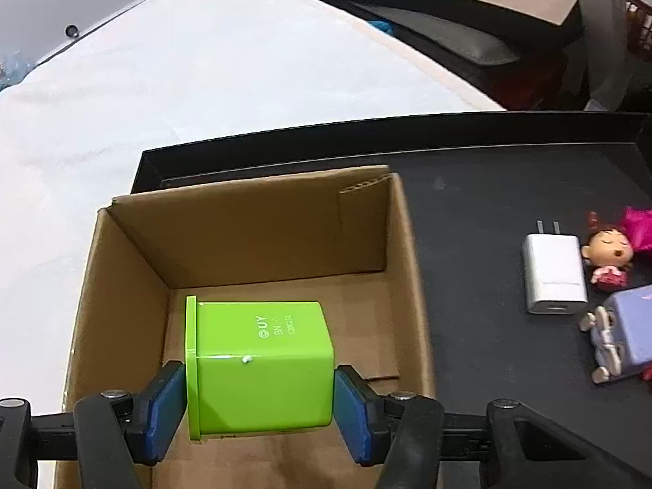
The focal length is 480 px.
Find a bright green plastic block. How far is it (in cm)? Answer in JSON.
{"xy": [260, 368], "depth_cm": 12.9}
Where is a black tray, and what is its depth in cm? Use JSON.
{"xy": [533, 170], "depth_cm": 30.8}
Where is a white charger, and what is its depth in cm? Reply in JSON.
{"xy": [554, 272], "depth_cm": 25.2}
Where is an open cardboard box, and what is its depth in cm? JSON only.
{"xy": [247, 234], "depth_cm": 26.1}
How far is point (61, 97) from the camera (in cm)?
50.6
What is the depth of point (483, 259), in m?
0.287
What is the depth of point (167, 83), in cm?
46.5
